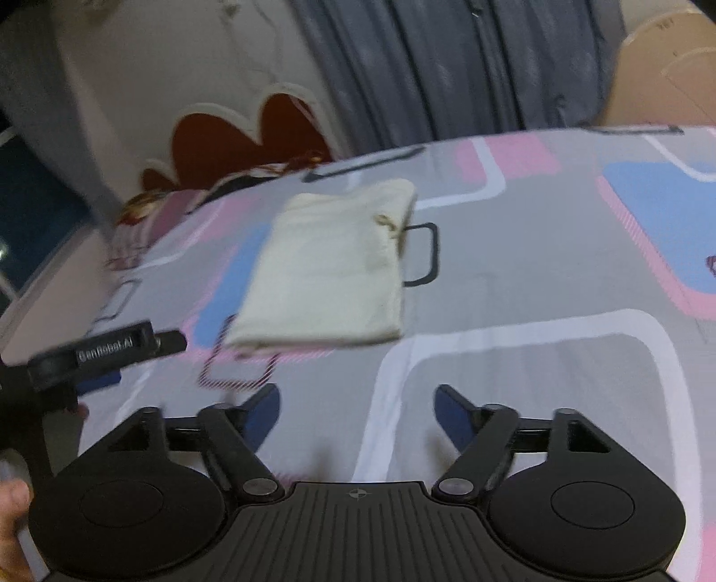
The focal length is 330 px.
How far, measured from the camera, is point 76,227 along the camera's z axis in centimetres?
143.4

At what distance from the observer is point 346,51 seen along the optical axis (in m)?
1.032

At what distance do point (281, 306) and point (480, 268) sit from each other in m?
0.200

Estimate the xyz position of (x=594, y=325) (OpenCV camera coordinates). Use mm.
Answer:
(192, 11, 221)

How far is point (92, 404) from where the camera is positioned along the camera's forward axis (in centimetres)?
36.1

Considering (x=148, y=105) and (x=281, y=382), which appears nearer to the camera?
(x=281, y=382)

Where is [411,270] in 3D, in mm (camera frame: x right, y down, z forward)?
(56, -44, 346)

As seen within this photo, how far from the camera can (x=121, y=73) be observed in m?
1.210

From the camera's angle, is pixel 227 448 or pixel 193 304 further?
pixel 193 304

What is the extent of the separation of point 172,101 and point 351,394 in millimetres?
1905

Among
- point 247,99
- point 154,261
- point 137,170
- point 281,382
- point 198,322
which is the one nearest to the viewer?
point 281,382

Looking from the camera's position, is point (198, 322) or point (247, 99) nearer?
point (198, 322)

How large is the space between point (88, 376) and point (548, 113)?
1.491 metres

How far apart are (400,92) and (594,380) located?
1.316m

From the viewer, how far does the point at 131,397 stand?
36.4 cm

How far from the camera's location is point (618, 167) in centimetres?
33.2

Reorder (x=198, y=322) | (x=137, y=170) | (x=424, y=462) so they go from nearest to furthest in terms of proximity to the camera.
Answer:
(x=424, y=462)
(x=198, y=322)
(x=137, y=170)

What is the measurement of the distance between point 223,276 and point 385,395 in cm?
33.5

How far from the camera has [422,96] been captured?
3.701 feet

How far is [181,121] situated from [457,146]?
1617mm

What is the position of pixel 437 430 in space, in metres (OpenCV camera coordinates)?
(0.057, 0.085, 0.224)

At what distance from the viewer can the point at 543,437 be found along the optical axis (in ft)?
0.253

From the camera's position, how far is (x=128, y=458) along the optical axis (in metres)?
0.056
